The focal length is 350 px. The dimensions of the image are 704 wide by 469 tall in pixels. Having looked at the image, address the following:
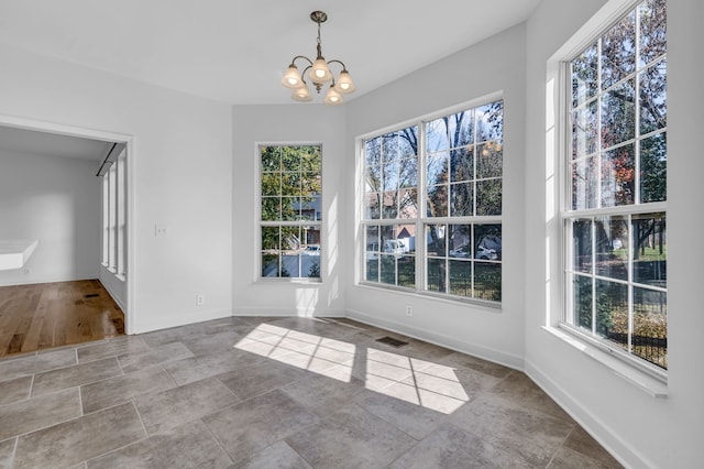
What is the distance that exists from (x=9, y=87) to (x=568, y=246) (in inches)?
200

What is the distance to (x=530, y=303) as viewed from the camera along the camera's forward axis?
282 cm

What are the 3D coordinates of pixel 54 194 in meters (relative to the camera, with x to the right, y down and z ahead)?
(-6.48, -0.87, 7.54)

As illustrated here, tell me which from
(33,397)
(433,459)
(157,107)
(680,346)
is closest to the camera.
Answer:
(680,346)

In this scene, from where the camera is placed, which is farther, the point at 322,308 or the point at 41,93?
the point at 322,308

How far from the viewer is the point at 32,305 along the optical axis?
5.36 meters

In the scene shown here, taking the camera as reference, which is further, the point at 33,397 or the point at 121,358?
the point at 121,358

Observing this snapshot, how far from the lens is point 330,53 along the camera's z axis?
3.45 metres

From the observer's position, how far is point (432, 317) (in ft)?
11.9

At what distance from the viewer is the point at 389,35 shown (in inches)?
123

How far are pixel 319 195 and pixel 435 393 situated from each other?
2.99 metres

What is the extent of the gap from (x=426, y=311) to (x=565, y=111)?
7.22 feet

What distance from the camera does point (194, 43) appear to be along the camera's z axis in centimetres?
324

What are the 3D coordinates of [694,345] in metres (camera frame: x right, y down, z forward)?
(1.43, 0.46, 1.44)

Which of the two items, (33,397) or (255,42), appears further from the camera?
(255,42)

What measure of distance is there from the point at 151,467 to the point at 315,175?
12.0 feet

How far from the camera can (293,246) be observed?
189 inches

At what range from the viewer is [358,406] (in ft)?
7.70

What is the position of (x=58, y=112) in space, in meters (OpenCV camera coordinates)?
(-2.95, -1.22, 3.49)

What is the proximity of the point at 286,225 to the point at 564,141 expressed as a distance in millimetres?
3378

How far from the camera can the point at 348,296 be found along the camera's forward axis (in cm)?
463

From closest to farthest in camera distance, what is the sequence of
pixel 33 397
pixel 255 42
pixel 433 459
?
pixel 433 459, pixel 33 397, pixel 255 42

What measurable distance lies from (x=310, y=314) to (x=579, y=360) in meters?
3.20
